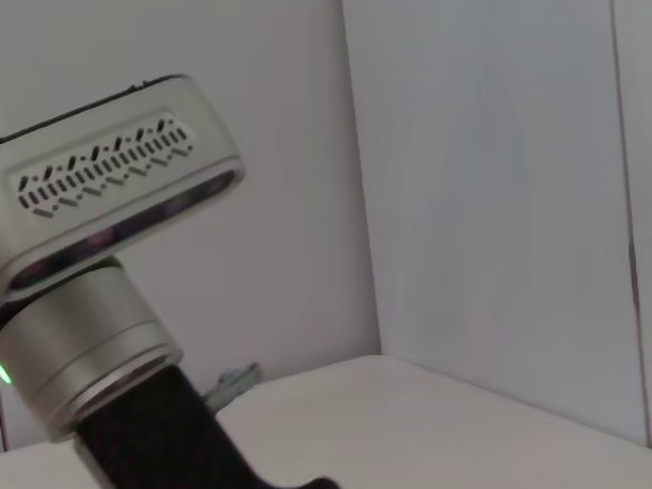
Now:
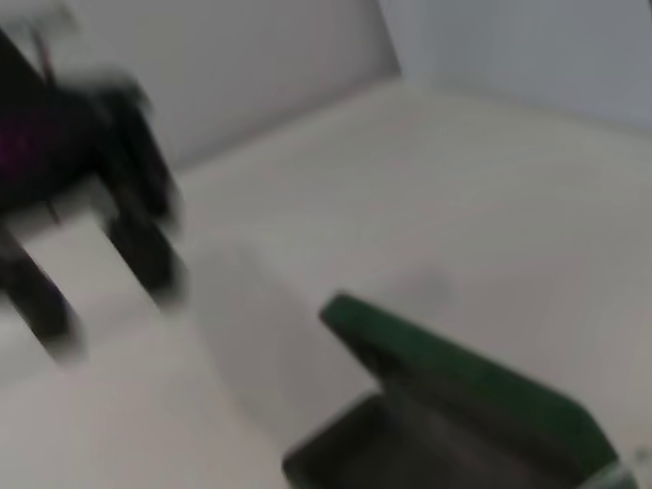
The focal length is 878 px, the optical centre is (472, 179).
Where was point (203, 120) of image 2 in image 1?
[180, 343]
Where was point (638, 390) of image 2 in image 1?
out of view
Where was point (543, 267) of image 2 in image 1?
out of view
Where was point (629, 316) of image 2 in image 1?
out of view
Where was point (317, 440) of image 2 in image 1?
out of view
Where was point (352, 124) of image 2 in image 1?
[325, 371]
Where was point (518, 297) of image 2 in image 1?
out of view
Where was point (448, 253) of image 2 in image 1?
out of view
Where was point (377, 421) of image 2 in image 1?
out of view
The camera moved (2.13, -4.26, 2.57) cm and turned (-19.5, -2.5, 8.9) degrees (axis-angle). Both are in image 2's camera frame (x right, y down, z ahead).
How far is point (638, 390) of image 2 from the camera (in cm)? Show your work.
In image 1: out of view, so can't triangulate
Estimated depth ≈ 43.1 cm
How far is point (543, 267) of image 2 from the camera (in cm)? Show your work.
In image 1: out of view, so can't triangulate
Estimated depth ≈ 56.3 cm
